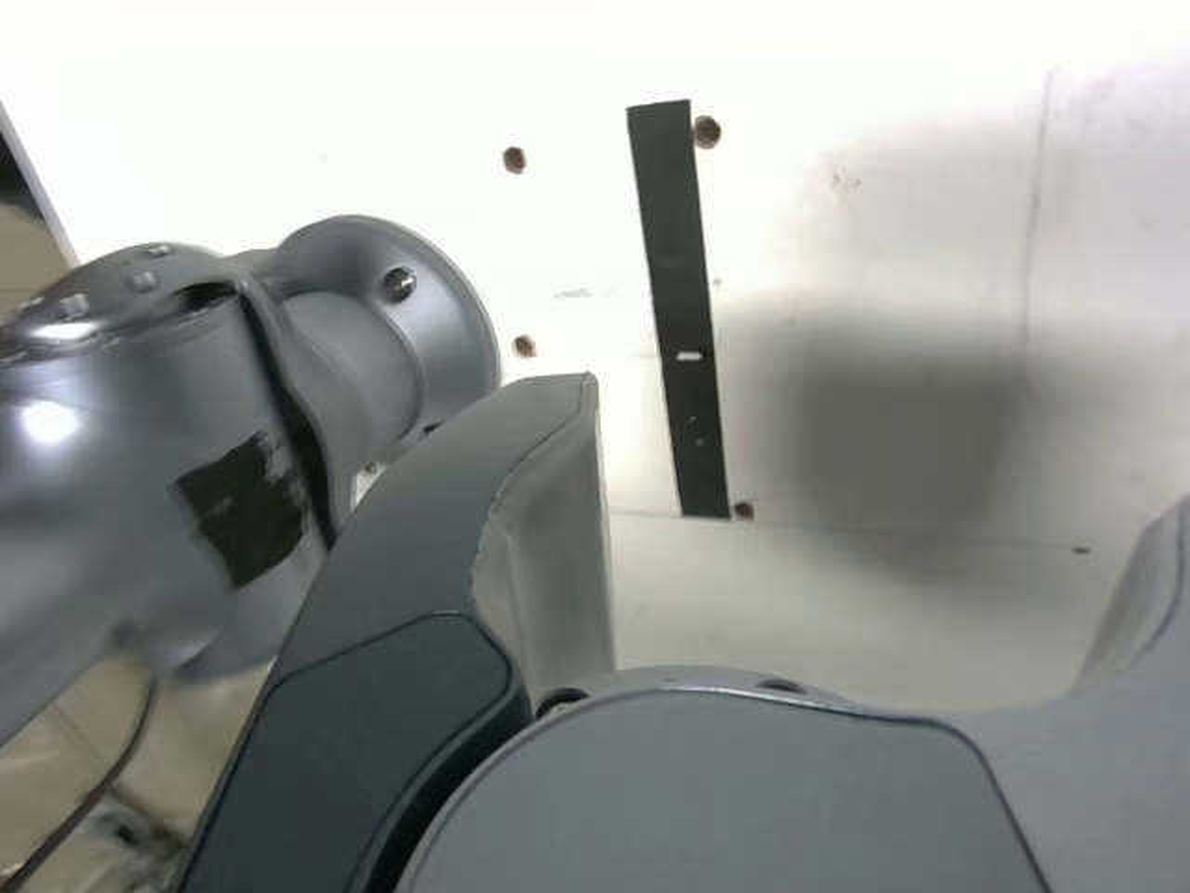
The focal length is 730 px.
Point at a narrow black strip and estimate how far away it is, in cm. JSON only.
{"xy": [679, 307], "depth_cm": 24.4}
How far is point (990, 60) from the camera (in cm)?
18.2
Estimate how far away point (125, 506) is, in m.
0.173
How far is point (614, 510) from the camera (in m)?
0.299
